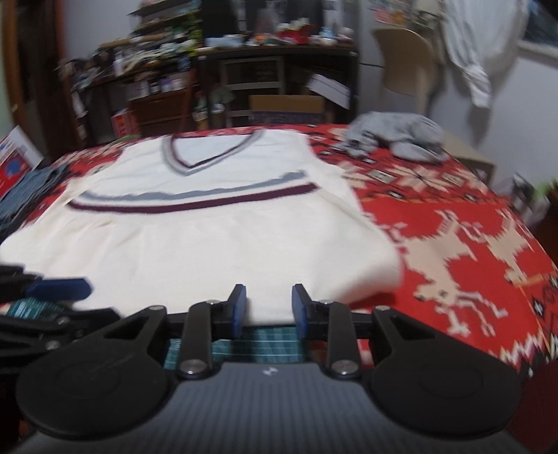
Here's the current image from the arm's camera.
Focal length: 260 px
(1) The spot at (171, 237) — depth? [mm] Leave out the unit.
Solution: 229
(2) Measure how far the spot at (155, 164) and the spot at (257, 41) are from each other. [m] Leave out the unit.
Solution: 1.461
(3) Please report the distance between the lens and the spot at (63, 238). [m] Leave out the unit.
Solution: 0.236
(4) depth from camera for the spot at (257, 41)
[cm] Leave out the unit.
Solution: 135.6
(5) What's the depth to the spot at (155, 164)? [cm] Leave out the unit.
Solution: 39.1
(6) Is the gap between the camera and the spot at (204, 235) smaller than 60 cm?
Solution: yes
